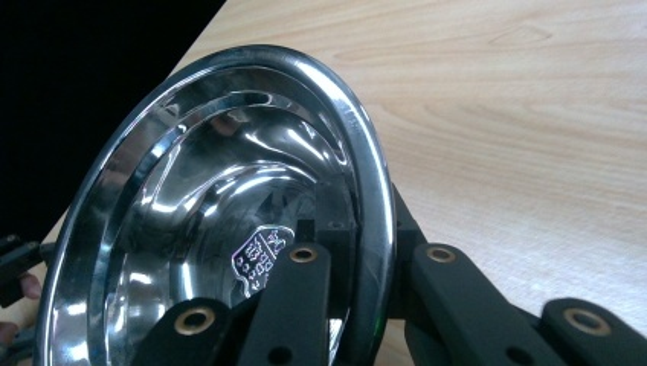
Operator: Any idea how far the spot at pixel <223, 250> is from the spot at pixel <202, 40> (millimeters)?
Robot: approx. 462 mm
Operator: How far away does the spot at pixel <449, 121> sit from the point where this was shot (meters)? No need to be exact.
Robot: approx. 0.19 m
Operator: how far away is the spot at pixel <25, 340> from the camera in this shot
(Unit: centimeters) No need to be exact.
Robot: approx. 23 cm
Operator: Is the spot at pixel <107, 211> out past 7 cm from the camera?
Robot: yep
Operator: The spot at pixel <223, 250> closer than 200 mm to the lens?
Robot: yep
